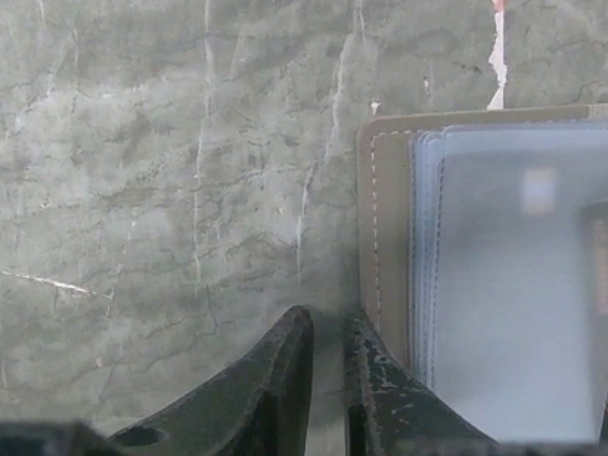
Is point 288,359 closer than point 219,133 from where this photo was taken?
Yes

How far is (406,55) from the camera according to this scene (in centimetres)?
14.4

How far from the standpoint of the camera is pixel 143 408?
149 mm

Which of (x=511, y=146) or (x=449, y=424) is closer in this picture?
(x=449, y=424)

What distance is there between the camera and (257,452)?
7.5 centimetres

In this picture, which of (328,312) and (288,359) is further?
(328,312)

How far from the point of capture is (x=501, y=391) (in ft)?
0.523

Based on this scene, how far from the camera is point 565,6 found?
0.490 feet

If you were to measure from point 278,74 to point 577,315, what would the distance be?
0.095 meters

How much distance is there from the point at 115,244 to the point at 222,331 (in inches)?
1.22

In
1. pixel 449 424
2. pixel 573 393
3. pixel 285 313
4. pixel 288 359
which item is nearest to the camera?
pixel 449 424

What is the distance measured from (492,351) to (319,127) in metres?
0.070

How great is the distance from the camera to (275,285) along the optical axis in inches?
5.89

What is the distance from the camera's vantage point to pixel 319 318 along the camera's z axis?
15.4cm

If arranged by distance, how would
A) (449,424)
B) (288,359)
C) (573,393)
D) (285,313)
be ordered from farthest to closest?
1. (573,393)
2. (285,313)
3. (288,359)
4. (449,424)

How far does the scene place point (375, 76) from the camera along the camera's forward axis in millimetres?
144

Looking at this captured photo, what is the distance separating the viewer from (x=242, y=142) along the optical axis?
0.141 m

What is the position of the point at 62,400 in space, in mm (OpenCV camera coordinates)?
(-53, 39, 145)

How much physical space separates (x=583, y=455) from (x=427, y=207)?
4.64 inches

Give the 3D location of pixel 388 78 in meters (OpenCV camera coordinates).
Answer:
(0.020, -0.034, 0.144)

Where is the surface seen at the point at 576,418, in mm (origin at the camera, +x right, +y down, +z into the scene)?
(73, 51, 163)

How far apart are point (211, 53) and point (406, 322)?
77mm

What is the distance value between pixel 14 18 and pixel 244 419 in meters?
0.092
